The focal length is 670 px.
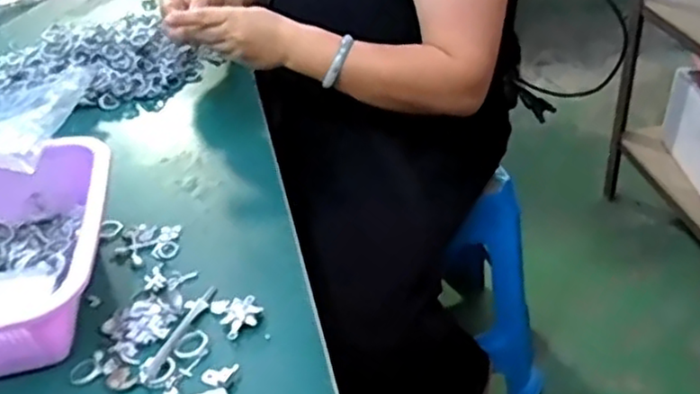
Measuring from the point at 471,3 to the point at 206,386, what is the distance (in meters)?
0.519

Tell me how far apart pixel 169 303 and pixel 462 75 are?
39.9 cm

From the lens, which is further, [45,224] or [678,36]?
[678,36]

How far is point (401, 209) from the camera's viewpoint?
973 millimetres

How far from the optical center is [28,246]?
63.0 cm

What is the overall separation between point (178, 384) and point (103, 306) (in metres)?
0.113

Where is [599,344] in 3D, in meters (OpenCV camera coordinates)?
(0.503, 0.297, 1.314)

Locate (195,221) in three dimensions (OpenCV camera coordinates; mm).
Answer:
(-137, 20, 664)

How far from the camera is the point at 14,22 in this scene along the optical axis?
109.9 centimetres

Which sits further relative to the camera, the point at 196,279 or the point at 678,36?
the point at 678,36

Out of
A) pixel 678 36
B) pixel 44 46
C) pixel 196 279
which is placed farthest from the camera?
pixel 678 36

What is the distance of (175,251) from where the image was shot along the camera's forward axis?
0.637m

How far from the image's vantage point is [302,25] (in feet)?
2.614

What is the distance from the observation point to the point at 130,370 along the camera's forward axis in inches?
20.96

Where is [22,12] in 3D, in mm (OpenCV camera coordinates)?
(-488, -288, 1116)

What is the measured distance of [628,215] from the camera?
166.6 centimetres

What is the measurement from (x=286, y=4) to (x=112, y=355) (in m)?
0.515

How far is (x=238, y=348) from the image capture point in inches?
21.24

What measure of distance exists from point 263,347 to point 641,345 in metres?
1.010

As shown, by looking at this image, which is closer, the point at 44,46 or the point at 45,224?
the point at 45,224

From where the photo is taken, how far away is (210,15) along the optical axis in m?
0.774

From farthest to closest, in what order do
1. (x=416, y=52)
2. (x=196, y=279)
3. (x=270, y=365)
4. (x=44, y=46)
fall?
(x=44, y=46)
(x=416, y=52)
(x=196, y=279)
(x=270, y=365)

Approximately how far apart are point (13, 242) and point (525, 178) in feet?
4.209
